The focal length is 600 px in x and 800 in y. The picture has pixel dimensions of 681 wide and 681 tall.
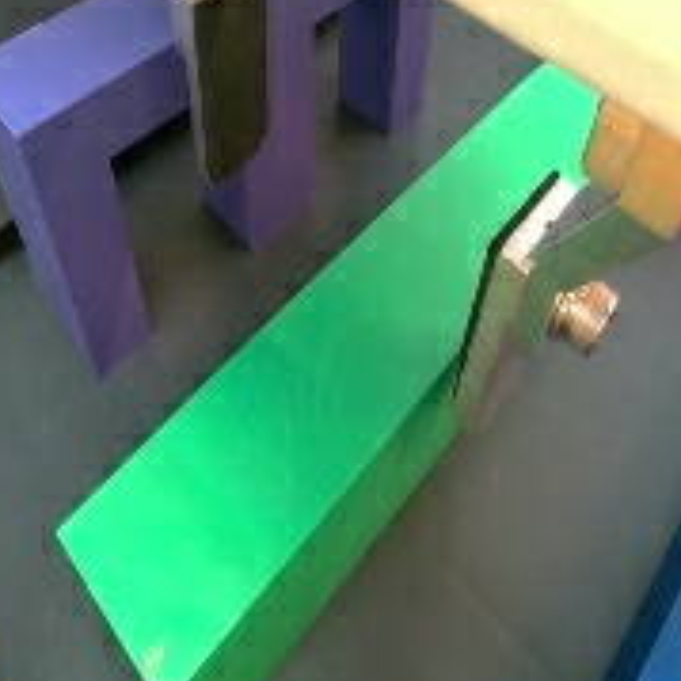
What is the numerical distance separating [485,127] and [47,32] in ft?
0.410

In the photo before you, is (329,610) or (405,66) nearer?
(329,610)

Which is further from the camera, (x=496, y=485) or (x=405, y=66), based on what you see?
(x=405, y=66)

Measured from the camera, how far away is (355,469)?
0.125m

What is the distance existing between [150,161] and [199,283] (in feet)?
0.186

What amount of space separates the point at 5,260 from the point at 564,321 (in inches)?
7.36

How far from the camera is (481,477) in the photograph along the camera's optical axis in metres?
0.168

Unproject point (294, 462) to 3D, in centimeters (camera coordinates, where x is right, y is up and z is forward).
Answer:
(-1.0, -1.9, 12.5)

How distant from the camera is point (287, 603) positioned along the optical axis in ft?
0.409

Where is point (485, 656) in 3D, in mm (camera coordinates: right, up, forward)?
(35, -57, 143)

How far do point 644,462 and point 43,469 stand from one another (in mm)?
171

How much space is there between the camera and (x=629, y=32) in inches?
2.02

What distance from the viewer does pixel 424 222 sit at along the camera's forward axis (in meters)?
0.164

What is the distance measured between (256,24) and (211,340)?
0.074 meters

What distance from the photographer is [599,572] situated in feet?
0.509

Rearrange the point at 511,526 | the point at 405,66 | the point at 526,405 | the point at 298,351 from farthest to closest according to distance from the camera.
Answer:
the point at 405,66, the point at 526,405, the point at 511,526, the point at 298,351

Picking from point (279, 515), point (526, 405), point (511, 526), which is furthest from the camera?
point (526, 405)

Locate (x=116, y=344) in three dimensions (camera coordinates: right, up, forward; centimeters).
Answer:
(-6.8, -0.1, 17.8)

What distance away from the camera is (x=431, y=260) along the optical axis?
0.514 ft

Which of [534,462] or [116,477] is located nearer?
[116,477]

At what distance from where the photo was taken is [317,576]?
0.436ft

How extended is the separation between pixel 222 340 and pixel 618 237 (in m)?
0.128

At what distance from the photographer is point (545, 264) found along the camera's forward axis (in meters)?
0.096
